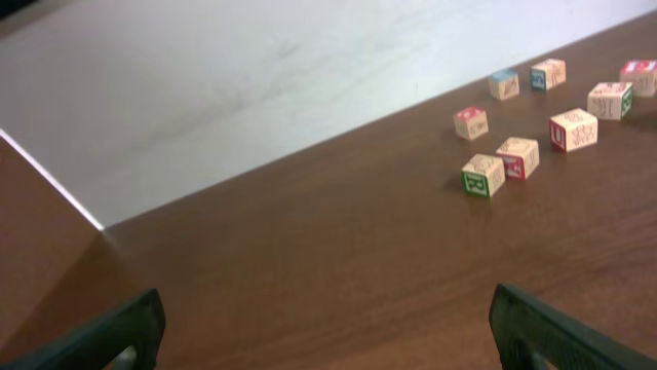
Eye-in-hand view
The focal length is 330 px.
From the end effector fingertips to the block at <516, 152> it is 12.4in.
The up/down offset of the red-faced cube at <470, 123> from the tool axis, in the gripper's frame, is 1.8in down.
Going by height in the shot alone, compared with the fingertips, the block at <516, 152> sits higher.
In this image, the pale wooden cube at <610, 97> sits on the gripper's right.
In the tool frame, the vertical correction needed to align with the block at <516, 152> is 1.8in down.
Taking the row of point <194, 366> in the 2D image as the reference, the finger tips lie above it.
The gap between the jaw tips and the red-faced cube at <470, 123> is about 15.7in.
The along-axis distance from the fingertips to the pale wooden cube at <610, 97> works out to 11.5in.
